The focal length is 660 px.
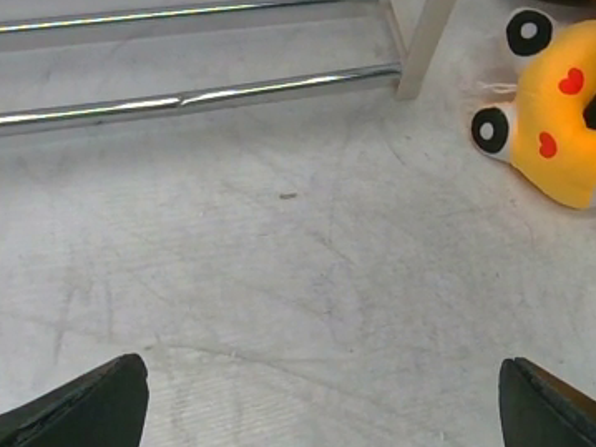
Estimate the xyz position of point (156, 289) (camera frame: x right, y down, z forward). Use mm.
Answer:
(-80, 38, 376)

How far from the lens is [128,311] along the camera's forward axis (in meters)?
0.37

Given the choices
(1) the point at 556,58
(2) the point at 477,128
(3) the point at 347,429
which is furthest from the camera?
(2) the point at 477,128

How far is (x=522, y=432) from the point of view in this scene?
125 millimetres

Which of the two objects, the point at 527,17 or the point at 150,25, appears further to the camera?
the point at 150,25

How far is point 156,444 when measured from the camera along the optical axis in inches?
13.45

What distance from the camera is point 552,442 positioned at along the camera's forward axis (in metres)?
0.11

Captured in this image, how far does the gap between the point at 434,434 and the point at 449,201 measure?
5.80 inches

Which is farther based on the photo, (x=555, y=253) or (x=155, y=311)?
(x=555, y=253)

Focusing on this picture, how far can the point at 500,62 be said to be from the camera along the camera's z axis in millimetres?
466

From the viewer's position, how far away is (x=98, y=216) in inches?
15.37

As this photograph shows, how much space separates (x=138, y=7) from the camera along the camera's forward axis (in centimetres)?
45.1

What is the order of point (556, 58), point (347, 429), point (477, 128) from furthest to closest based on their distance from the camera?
point (477, 128) → point (556, 58) → point (347, 429)

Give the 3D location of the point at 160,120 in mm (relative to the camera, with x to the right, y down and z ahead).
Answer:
(-84, -62, 420)

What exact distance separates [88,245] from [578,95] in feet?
0.97

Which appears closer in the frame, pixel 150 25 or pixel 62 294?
pixel 62 294

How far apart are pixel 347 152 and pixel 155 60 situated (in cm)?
13.6

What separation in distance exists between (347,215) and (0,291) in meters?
0.20

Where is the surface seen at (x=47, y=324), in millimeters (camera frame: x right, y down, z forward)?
(-136, 56, 362)

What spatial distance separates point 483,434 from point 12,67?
36.0 centimetres

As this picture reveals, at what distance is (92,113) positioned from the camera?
1.328ft

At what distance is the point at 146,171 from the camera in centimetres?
40.5

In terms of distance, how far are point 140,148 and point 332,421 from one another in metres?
0.20
